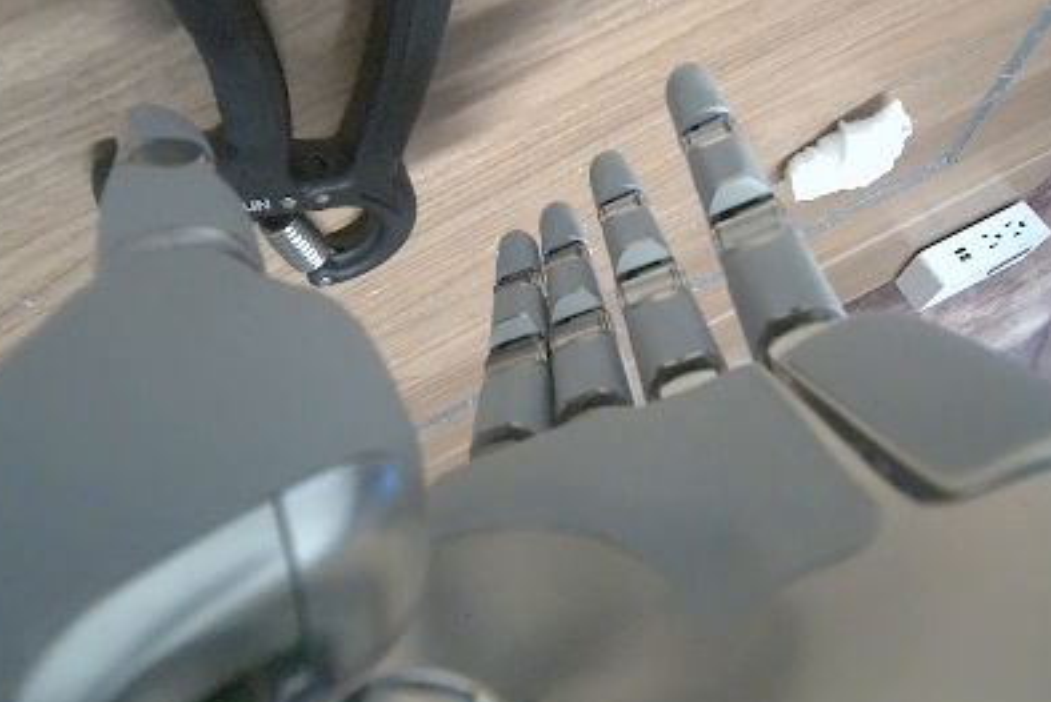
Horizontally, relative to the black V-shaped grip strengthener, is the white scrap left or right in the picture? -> Right.
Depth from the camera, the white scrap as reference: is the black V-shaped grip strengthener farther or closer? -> Closer.
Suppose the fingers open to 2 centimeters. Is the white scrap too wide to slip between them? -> Yes.
